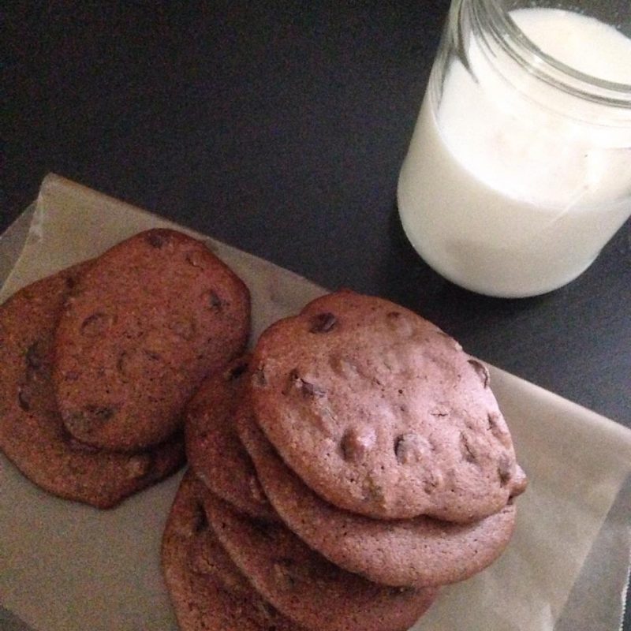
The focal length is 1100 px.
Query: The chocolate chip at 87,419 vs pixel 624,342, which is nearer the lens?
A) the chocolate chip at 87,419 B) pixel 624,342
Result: A
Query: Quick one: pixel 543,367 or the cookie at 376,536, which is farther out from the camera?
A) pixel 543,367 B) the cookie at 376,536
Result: A
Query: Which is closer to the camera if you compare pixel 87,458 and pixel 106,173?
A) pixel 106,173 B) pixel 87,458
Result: B
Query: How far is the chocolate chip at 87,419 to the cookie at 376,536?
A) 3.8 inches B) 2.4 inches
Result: A
